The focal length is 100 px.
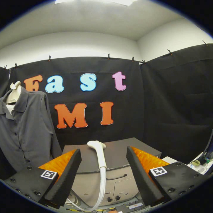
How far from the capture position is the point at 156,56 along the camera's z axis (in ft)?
4.280

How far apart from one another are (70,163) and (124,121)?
4.114 ft

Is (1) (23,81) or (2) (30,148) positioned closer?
(2) (30,148)

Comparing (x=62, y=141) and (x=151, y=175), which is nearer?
(x=151, y=175)

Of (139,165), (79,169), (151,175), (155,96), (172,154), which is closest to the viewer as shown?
(151,175)

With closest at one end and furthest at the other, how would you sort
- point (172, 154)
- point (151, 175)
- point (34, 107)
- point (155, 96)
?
1. point (151, 175)
2. point (34, 107)
3. point (172, 154)
4. point (155, 96)

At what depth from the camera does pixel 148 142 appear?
51.33 inches

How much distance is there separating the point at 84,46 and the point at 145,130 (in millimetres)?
1878

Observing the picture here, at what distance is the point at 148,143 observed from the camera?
1.292m

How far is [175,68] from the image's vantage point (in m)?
0.855

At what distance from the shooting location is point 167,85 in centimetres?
100.4

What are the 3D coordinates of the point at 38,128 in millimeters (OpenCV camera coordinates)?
(-349, 129, 400)

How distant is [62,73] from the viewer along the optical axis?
108.5 centimetres

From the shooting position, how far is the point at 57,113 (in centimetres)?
106.8

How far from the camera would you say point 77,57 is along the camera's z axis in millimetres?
1149

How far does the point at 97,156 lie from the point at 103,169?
14.4cm

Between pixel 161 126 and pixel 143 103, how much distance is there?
477 mm

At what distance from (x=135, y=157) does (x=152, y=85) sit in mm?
1363

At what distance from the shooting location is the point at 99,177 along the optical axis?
329mm

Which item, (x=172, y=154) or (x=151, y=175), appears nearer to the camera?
(x=151, y=175)

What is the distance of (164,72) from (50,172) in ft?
4.525

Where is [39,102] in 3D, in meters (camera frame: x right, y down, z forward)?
(-0.354, -0.030, 0.426)

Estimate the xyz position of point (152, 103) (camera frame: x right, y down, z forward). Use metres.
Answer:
(0.654, -0.060, 1.260)
